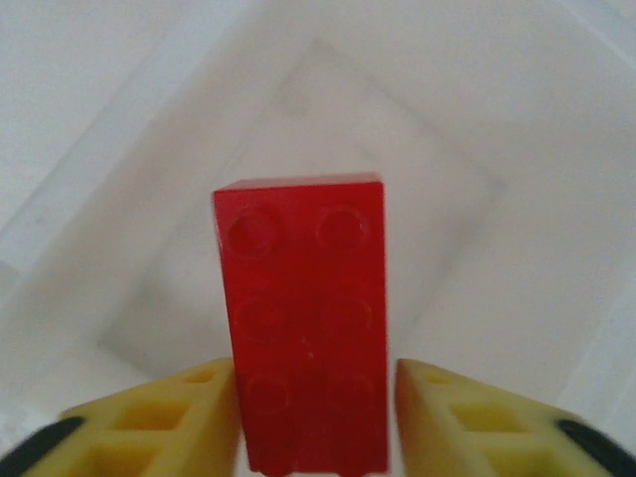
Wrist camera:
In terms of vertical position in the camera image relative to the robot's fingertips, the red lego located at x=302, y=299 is further up.
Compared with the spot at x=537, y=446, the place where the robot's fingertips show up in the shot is higher.
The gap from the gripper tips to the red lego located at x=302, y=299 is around 1.1 in.
